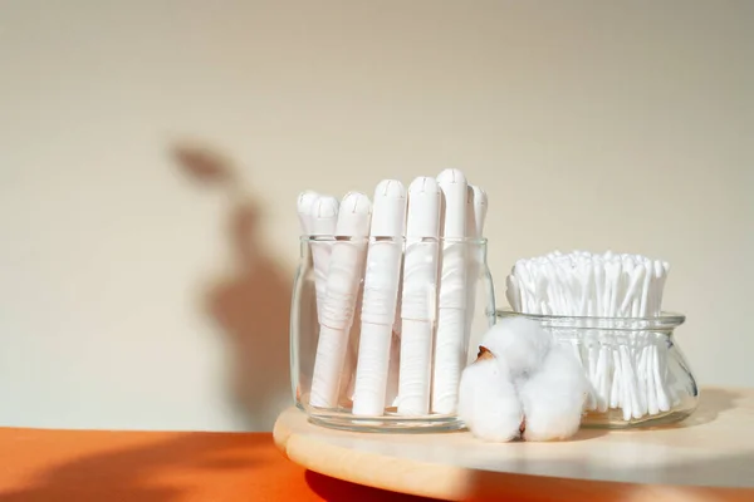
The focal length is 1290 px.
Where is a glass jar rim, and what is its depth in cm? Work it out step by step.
Location: (603, 323)
Edges: (495, 315), (681, 323)
Size in the image = √((681 - 495)² + (323 - 315)²) = 186 px
Real size ≈ 8.2 cm
Depth = focal length · real size / size in the image = 1290 · 8.2 / 186 = 56.9 cm
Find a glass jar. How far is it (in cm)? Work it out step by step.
Location: (376, 336)
Edges: (305, 412), (476, 239)
Size in the image = √((476 - 305)² + (412 - 239)²) = 243 px
Real size ≈ 10.6 cm
Depth = focal length · real size / size in the image = 1290 · 10.6 / 243 = 56.3 cm
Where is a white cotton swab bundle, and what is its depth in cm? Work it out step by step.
Location: (603, 296)
Edges: (553, 252), (667, 411)
Size in the image = √((667 - 553)² + (411 - 252)²) = 196 px
Real size ≈ 8.7 cm
Depth = focal length · real size / size in the image = 1290 · 8.7 / 196 = 57.3 cm
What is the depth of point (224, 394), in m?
0.72
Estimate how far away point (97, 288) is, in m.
0.72
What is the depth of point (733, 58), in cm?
76.4
